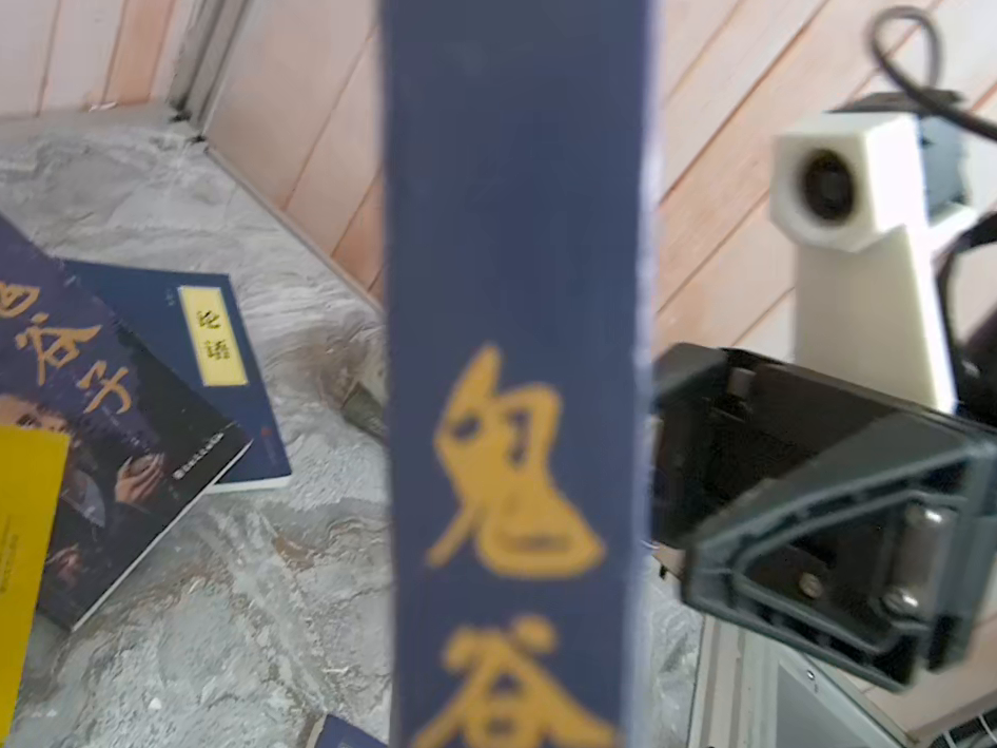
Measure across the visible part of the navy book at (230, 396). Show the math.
Actual span ≈ 18.7 cm
Edges: (145, 269), (287, 481)
Apparent span = √((287 - 145)² + (481 - 269)²) = 255 px
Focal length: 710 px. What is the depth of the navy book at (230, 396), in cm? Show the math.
Distance from the camera = focal length × actual span / apparent span = 710 × 18.7 / 255 = 52.1 cm
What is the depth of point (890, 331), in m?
0.21
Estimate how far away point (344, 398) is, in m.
0.58
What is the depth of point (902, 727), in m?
0.74
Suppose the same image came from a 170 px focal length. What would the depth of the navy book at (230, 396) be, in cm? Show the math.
Distance from the camera = focal length × actual span / apparent span = 170 × 18.7 / 255 = 12.5 cm
